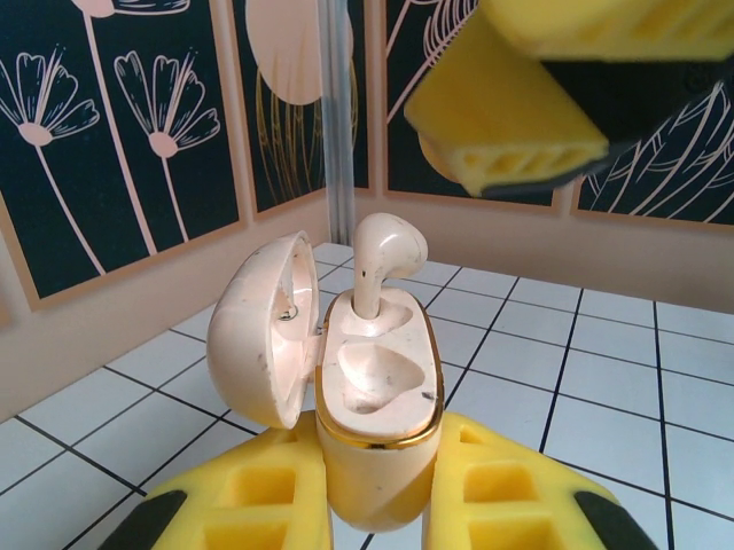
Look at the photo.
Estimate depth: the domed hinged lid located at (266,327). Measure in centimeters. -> approx. 6.7cm
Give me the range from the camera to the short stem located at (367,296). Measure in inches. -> approx. 3.6in
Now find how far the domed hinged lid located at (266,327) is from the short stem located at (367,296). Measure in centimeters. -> approx. 3.0cm
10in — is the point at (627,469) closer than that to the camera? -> no
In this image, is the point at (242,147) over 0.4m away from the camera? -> yes
